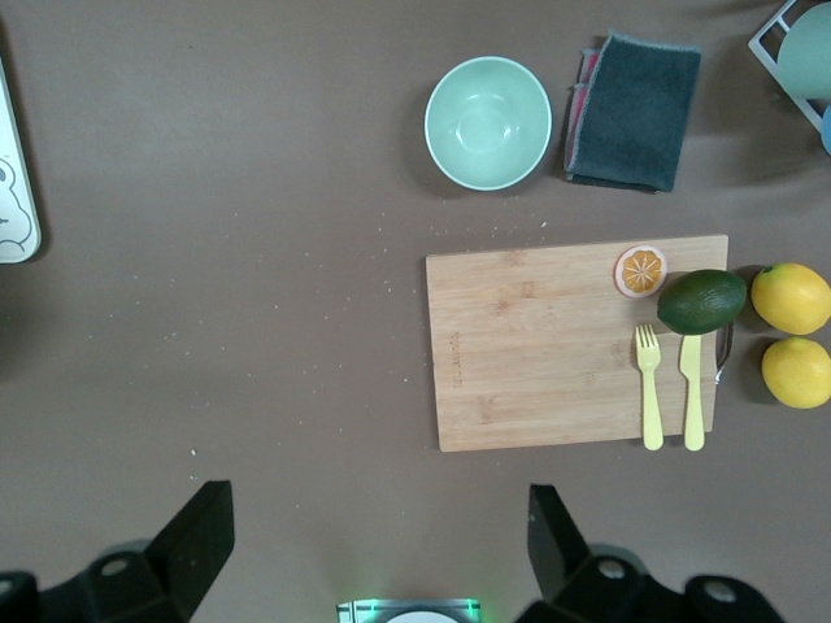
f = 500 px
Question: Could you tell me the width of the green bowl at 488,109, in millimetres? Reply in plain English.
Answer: The width of the green bowl at 488,109 is 120 mm.

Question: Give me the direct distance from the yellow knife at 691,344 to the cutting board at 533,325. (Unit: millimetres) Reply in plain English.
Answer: Going straight from the yellow knife at 691,344 to the cutting board at 533,325 covers 181 mm.

